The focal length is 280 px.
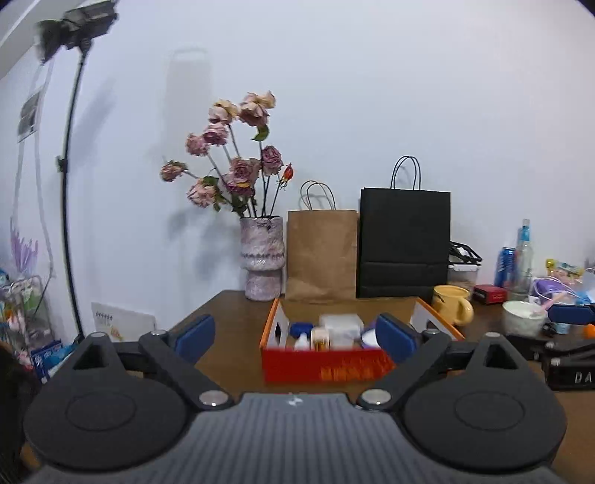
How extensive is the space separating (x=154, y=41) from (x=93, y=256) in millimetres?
1009

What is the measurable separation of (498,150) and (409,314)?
64.8 centimetres

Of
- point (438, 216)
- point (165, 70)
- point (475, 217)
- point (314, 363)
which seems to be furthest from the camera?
point (165, 70)

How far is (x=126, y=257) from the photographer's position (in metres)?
1.00

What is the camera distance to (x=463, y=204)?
2.514 feet

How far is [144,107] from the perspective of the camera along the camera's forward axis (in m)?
0.89

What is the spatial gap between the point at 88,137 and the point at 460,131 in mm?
1529

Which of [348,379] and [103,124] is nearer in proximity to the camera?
[348,379]

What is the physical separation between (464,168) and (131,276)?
1.31 m

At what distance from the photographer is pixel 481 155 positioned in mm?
728

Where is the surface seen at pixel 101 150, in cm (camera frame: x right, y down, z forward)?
(-86.3, -43.4, 94.9)

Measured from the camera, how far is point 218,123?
61.4 cm

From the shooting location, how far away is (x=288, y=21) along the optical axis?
2.475ft

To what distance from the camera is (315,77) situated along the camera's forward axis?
30.71 inches

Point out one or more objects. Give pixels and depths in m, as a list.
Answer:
- tabletop (231, 335): 0.572 m

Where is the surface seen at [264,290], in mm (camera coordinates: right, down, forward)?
(-93, 122, 796)

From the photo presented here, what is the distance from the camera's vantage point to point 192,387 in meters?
0.06

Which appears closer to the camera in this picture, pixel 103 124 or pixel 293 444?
pixel 293 444
